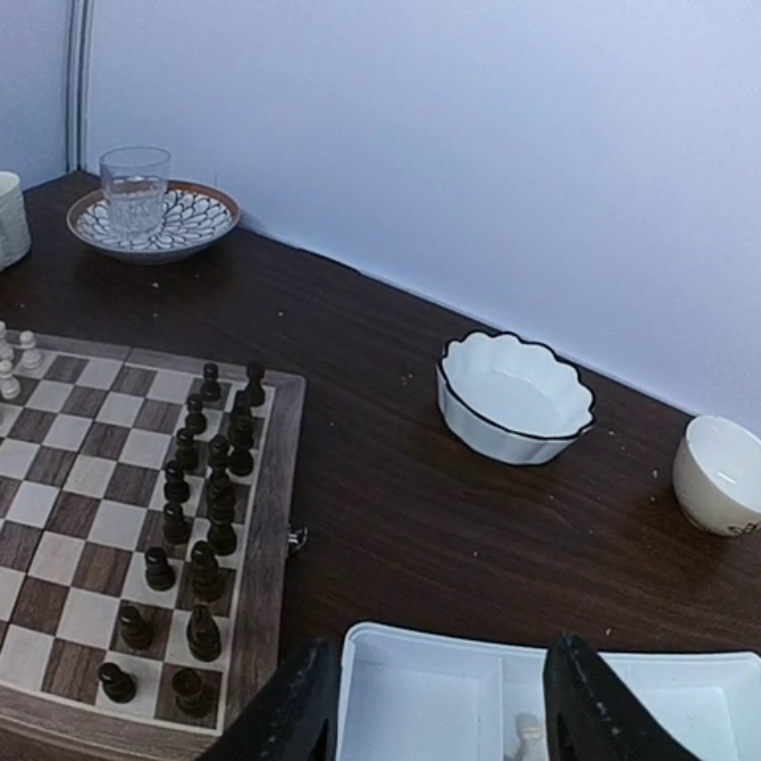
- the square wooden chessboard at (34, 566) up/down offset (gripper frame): down by 0.10m
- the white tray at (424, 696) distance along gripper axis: 0.10m
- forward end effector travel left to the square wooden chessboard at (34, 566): 0.10m
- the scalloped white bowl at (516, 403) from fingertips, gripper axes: right by 0.07m; down by 0.13m; forward by 0.37m
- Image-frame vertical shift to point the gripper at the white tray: down
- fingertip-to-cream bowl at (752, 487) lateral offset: right by 0.29m
